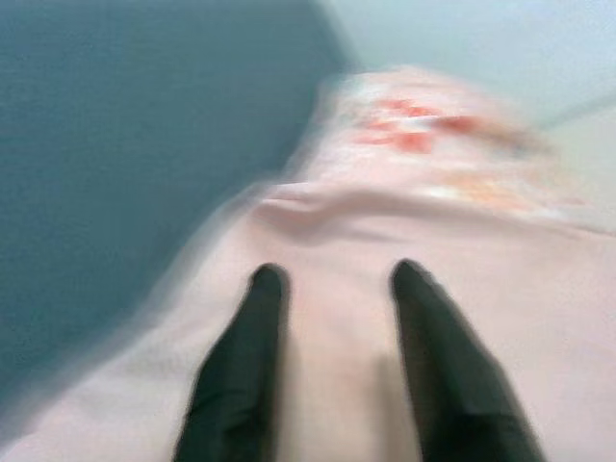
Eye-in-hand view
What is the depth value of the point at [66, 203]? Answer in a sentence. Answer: Along the camera's viewing axis, the point at [66, 203] is 18.7 centimetres out.
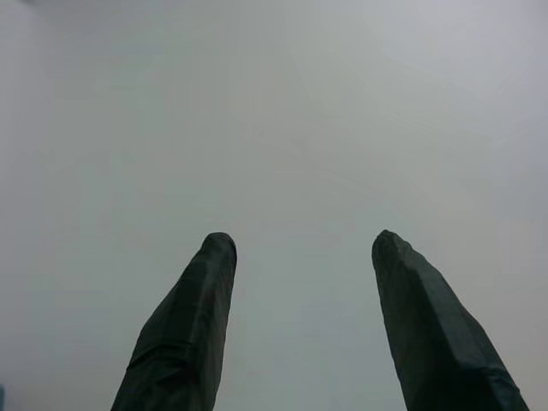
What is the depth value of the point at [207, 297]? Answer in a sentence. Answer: Along the camera's viewing axis, the point at [207, 297] is 7.6 centimetres out.
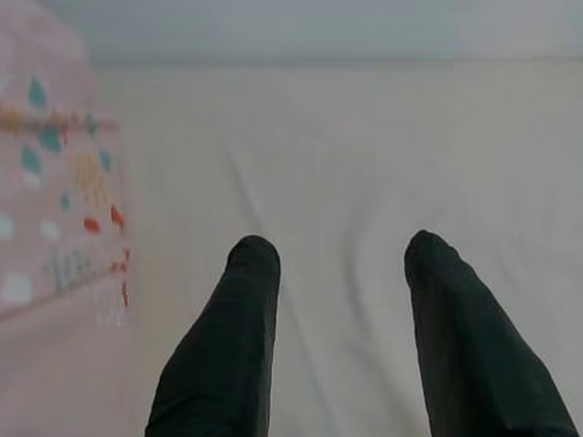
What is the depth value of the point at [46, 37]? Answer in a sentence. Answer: Along the camera's viewing axis, the point at [46, 37] is 50.0 centimetres out.
